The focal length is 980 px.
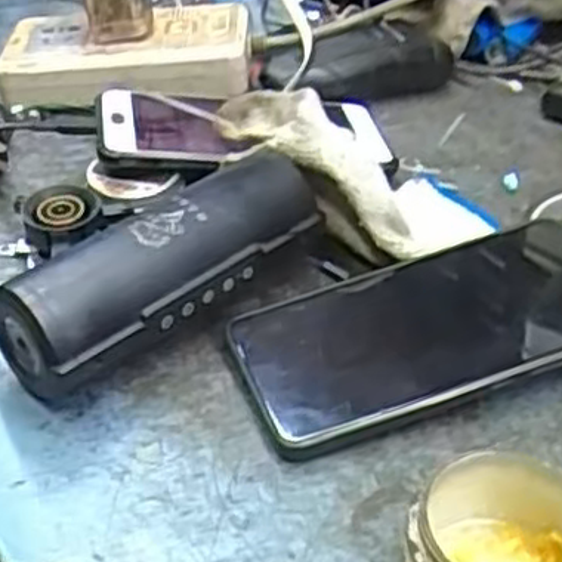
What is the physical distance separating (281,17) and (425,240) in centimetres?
23.1

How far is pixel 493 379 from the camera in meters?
0.390

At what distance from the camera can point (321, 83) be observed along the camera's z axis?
0.564 m

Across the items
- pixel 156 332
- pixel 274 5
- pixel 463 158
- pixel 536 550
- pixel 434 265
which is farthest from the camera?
pixel 274 5

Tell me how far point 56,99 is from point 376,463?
0.313 meters

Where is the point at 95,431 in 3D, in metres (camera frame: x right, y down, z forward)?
(-0.075, 0.060, 0.390)

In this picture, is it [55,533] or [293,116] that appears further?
[293,116]

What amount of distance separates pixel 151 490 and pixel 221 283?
9.4 cm

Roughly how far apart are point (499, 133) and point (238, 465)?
28.3 cm

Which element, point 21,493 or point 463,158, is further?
point 463,158

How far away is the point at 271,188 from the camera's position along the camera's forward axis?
0.443 meters

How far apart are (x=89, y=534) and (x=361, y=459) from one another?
0.353ft

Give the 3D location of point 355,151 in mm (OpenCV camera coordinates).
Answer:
(34, -59, 448)

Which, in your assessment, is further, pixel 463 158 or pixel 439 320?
pixel 463 158

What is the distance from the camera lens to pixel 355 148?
1.478ft

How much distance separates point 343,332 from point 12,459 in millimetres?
145

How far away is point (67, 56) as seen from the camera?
571 mm

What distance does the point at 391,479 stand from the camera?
0.376 m

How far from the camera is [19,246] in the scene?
1.567 ft

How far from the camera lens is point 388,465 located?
15.03 inches

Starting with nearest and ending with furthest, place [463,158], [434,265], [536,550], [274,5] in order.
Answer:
[536,550] → [434,265] → [463,158] → [274,5]

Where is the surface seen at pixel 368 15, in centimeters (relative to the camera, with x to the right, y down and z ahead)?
(5.3, -16.1, 59.3)

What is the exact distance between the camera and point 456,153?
55.0cm
